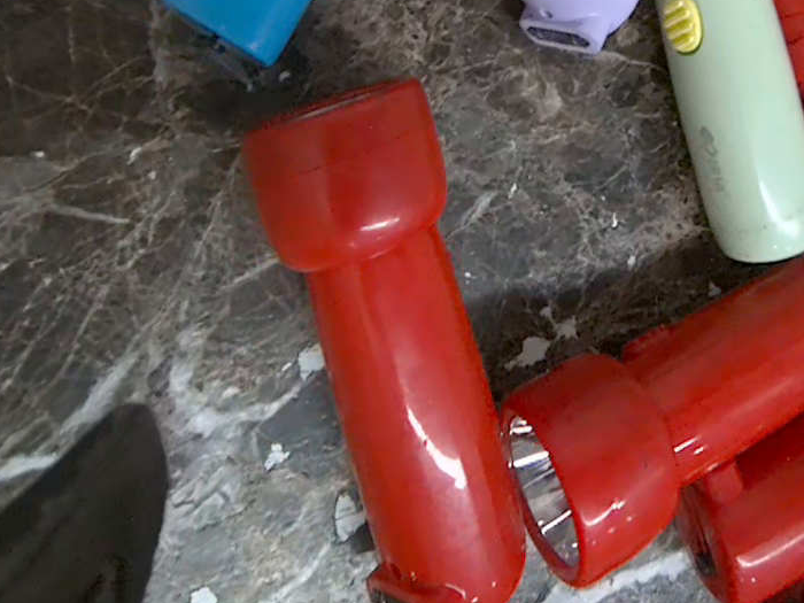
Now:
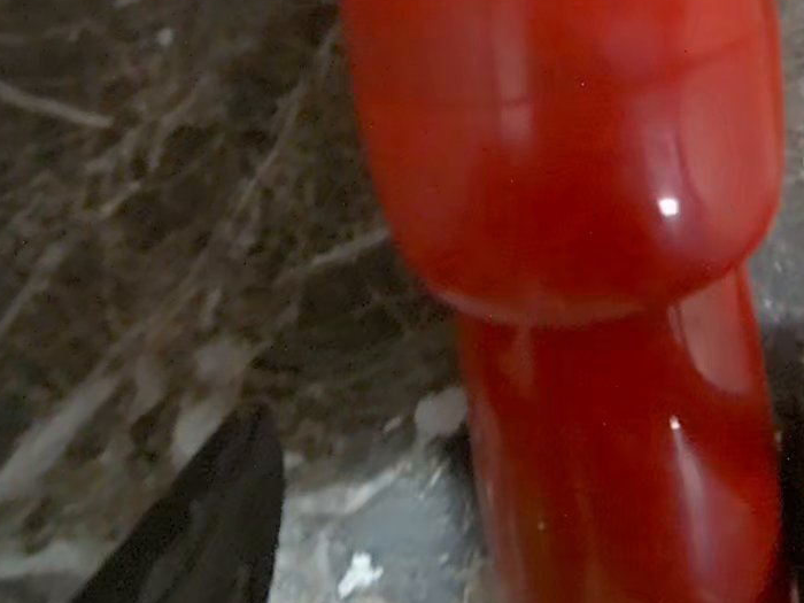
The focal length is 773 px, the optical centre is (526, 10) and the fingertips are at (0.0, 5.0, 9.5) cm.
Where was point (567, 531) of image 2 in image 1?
[357, 374]
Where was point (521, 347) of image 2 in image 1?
[329, 281]
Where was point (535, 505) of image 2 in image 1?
[347, 360]
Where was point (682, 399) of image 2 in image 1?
[402, 291]
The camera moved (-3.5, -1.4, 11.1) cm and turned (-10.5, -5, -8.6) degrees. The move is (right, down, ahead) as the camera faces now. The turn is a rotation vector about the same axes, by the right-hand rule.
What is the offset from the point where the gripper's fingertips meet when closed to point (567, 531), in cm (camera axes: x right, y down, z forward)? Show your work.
In image 1: (357, 374)
Lens distortion: small
With the camera's turn undone = (357, 374) rotated by (10.5, 5, 8.6) degrees = (397, 187)
Shift in y = 187 - 531 = -344 px
Pixels from centre = 187 - 10 = 177 px
Depth = (focal length × move down - pixels from centre × move ahead) / shift = (773 × (-1.4) - 177 × 11.1) / (-344) = (-1082.2 - 1964.7) / (-344) = -3046.9 / (-344) = 8.9 cm
Right of the camera ≈ 0.5 cm
Down from the camera ≈ 5.6 cm
Offset = (right, down, depth) - fingertips = (0.5, 5.6, 8.9) - (0.0, 5.0, 9.5) = (0.5, 0.6, -0.6) cm
Would closing now pinch that exact spot? yes
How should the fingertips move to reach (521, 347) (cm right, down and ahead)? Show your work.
In image 1: (329, 281)
Lens distortion: small
With the camera's turn undone = (329, 281) rotated by (10.5, 5, 8.6) degrees = (380, 102)
Shift in y = 102 - 347 = -245 px
Pixels from centre = 102 - 10 = 92 px
Depth = (focal length × move down - pixels from centre × move ahead) / shift = (773 × (-1.4) - 92 × 11.1) / (-245) = (-1082.2 - 1021.2) / (-245) = -2103.4 / (-245) = 8.6 cm
Right of the camera ≈ -0.1 cm
Down from the camera ≈ 3.5 cm
Offset = (right, down, depth) - fingertips = (-0.1, 3.5, 8.6) - (0.0, 5.0, 9.5) = (-0.1, -1.5, -0.9) cm
Would closing now pinch that exact spot? no
